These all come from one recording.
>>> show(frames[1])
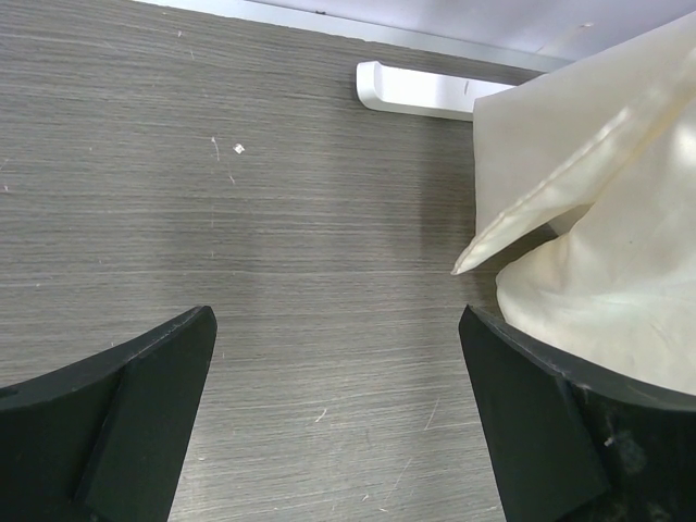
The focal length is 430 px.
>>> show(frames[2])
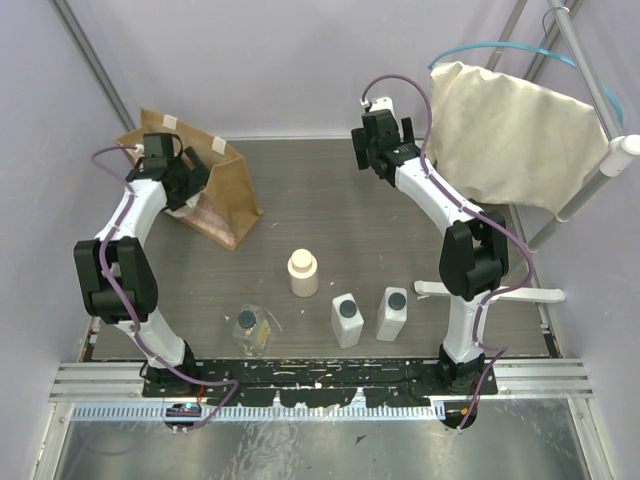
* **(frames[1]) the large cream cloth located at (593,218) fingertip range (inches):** 5.5
